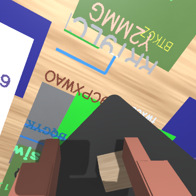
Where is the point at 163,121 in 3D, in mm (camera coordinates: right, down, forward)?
(65, 24, 161)

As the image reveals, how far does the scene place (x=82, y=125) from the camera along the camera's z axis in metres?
0.151

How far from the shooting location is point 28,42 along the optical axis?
0.114 metres

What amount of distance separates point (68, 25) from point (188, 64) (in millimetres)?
107

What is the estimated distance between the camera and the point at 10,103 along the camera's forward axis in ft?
0.433

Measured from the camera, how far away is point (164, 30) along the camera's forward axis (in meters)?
0.125

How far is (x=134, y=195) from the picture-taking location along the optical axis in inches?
8.07

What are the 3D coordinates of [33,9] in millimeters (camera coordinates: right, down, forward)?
(-48, -66, 106)

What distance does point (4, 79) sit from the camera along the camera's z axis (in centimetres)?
12.2

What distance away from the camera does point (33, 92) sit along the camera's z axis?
0.131 m

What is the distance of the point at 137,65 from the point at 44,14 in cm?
8.6

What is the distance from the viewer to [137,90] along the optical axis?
143mm

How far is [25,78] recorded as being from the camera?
125 millimetres

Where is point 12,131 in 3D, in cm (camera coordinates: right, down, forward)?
(-8.9, 3.4, 14.4)
